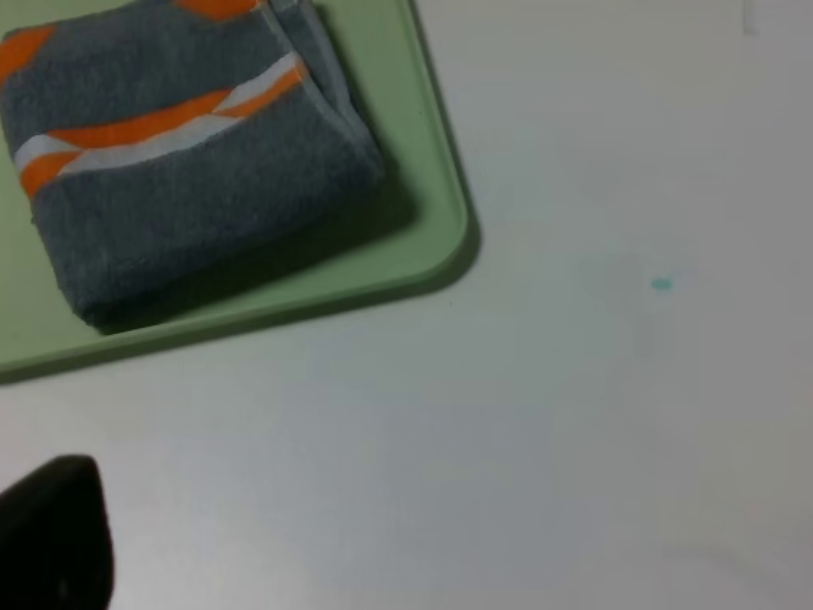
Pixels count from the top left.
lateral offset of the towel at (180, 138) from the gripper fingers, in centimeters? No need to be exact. left 12 cm
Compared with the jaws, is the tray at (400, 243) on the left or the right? left
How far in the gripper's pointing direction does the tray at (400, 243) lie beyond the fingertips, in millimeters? 303 mm
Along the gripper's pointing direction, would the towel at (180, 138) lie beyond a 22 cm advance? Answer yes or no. yes
